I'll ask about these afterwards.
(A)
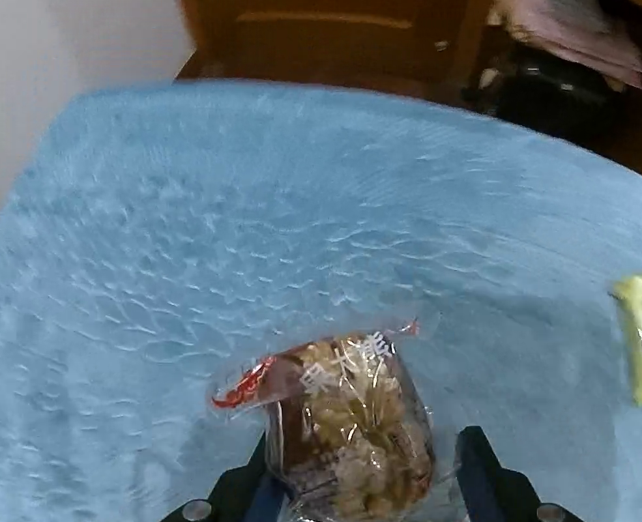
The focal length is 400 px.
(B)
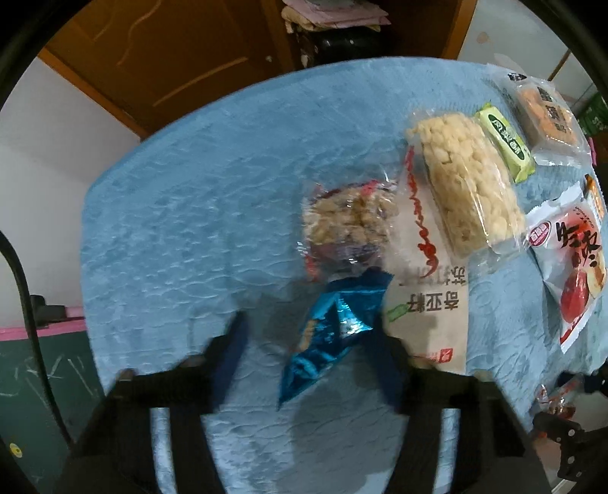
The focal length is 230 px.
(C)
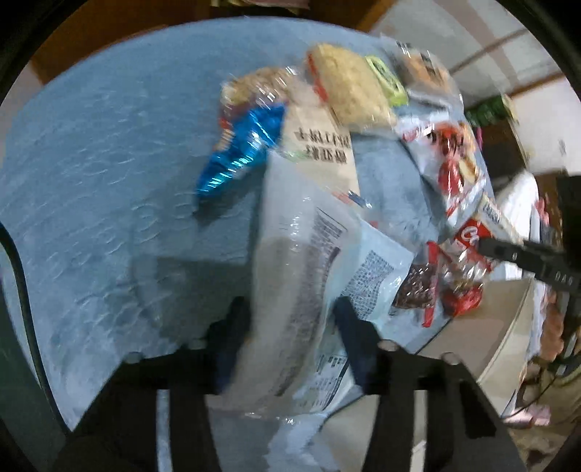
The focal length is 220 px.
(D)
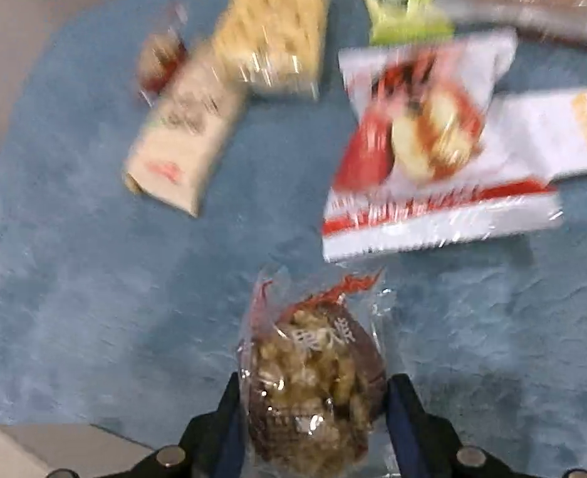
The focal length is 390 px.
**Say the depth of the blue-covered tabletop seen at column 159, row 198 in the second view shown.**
15.6 centimetres

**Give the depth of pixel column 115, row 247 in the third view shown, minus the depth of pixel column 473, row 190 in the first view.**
-9.1 centimetres

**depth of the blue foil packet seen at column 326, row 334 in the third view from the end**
8.9 centimetres

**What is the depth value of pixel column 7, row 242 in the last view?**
30.1 centimetres

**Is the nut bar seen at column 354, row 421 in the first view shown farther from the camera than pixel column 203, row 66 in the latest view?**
No

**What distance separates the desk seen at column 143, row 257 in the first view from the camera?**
18.7 centimetres

